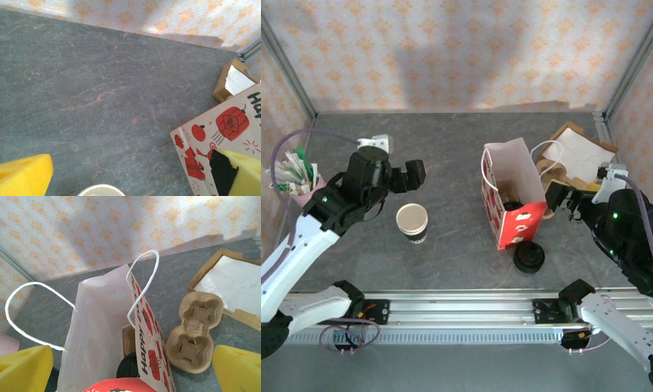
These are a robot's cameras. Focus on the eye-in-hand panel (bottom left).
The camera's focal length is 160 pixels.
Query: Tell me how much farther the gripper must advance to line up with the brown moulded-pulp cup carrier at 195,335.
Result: ~9.6 inches
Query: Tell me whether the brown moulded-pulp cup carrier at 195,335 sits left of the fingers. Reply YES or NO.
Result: NO
